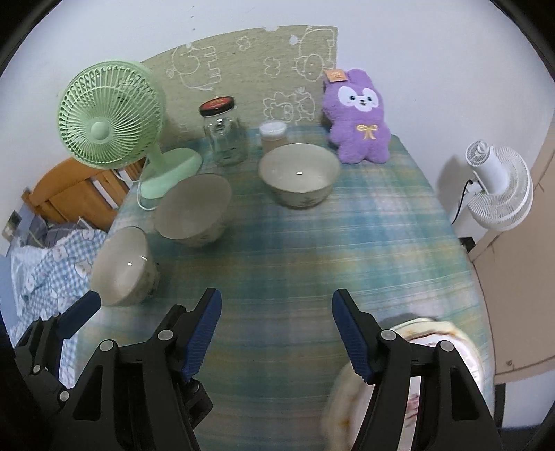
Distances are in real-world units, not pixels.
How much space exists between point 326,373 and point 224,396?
12.6cm

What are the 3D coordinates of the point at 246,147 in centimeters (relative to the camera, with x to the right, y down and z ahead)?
(-6.5, -19.6, 42.8)

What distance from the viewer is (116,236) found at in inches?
10.55

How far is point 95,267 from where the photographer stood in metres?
0.242

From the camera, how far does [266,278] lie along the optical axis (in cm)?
28.7

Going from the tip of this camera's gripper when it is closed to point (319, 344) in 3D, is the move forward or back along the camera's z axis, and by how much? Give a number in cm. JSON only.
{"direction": "forward", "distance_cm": 10.1}

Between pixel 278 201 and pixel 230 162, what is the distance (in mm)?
154

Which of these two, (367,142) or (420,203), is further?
(367,142)

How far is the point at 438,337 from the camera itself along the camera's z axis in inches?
6.49

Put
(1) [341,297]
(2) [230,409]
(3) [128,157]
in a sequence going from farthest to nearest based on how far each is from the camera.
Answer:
(3) [128,157]
(2) [230,409]
(1) [341,297]

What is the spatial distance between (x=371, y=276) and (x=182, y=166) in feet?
1.422

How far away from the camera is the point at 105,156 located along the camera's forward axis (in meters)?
0.260

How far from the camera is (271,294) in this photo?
273 millimetres

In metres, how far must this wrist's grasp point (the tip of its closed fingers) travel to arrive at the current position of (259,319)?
0.144

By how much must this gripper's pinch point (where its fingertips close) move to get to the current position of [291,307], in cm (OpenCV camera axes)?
(1.8, 5.1, 13.2)

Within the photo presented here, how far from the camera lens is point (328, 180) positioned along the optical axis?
12.39 inches

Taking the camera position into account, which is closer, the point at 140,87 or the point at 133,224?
the point at 140,87

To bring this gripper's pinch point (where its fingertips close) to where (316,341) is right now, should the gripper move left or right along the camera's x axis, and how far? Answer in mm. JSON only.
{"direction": "right", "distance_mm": 47}

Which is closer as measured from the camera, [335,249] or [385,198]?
[335,249]

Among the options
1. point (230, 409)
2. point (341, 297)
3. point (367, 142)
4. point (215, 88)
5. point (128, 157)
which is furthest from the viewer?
point (215, 88)

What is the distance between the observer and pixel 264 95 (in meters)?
0.420

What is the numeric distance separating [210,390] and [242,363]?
5.8cm

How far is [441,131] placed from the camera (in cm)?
44.2

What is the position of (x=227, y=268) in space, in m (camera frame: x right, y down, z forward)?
(-0.070, 0.044, 0.300)

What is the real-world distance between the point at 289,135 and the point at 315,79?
15.6 cm

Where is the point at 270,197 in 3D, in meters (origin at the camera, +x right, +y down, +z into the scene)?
(-0.010, -0.071, 0.369)

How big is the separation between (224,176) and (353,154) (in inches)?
10.51
